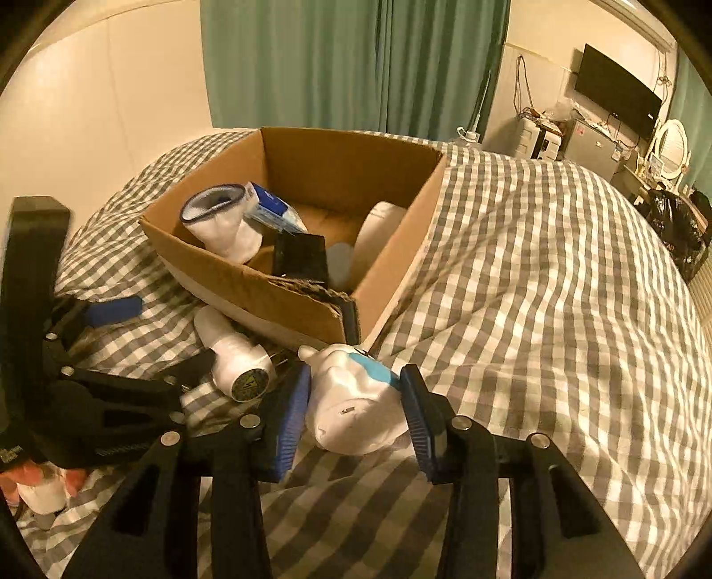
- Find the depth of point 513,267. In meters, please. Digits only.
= 0.214
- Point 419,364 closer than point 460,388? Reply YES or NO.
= NO.
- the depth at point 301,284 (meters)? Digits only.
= 0.128
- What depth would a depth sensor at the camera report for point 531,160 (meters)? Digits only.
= 0.304
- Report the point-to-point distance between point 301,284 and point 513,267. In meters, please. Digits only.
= 0.187
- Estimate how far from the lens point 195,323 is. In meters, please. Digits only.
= 0.216
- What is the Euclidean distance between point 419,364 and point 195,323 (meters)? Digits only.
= 0.193
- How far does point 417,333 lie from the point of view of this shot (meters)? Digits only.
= 0.209
